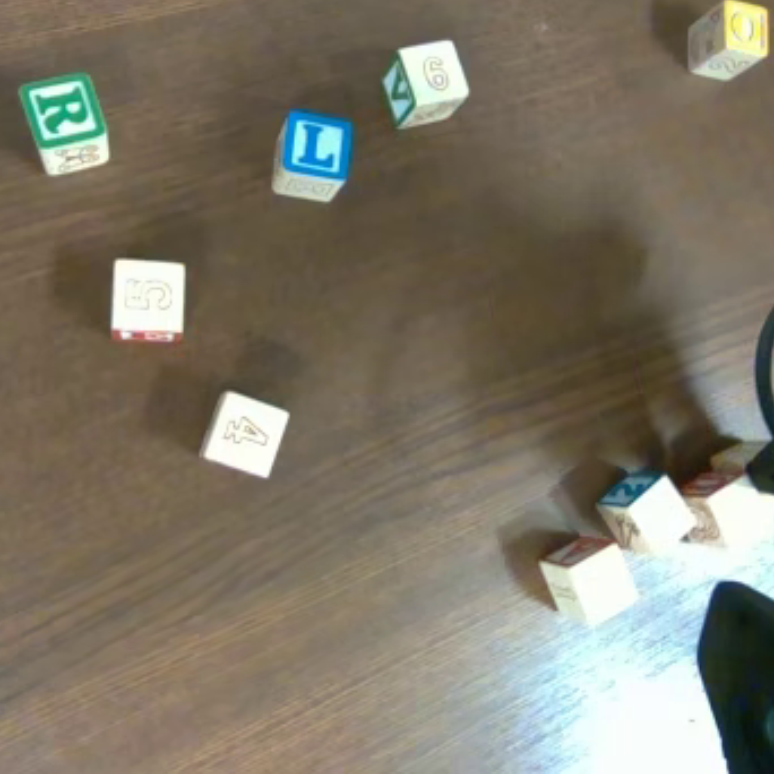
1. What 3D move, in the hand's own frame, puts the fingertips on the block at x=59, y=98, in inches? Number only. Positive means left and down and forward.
(+4.9, -1.5, +10.4)
